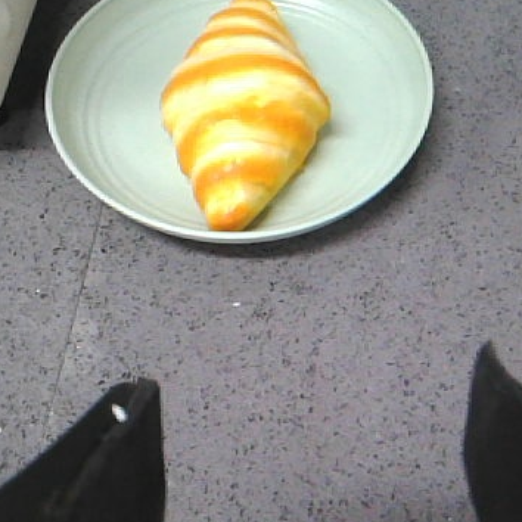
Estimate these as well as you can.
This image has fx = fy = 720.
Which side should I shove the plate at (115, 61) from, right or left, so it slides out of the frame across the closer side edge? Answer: right
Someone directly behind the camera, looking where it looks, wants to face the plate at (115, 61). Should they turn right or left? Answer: left
